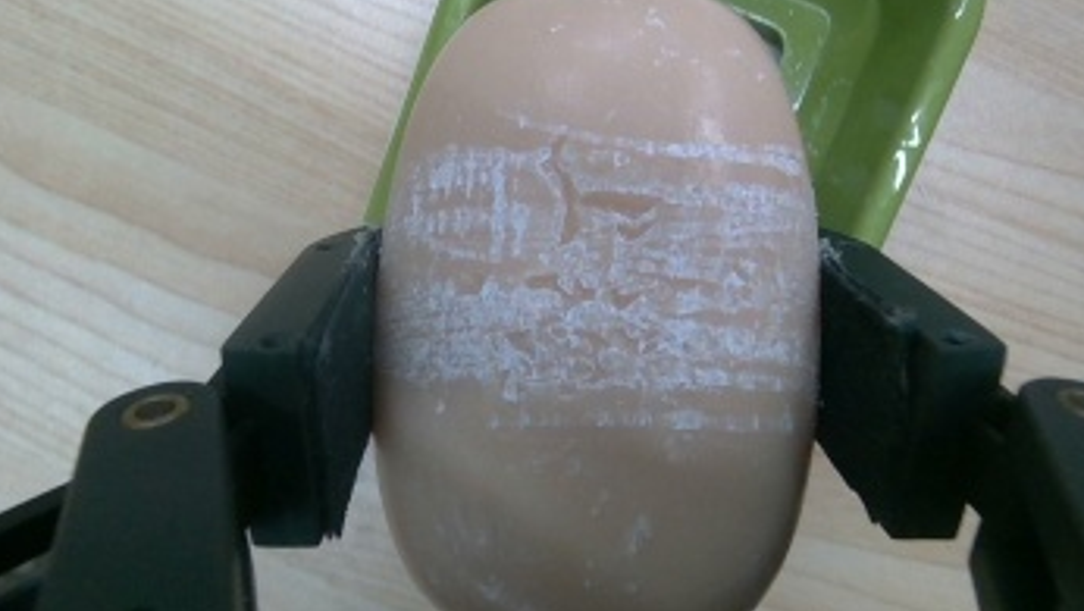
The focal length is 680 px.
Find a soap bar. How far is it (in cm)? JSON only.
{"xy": [596, 324], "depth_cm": 6.6}
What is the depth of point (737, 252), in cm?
6.6
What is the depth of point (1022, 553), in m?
0.061
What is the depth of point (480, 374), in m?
0.069
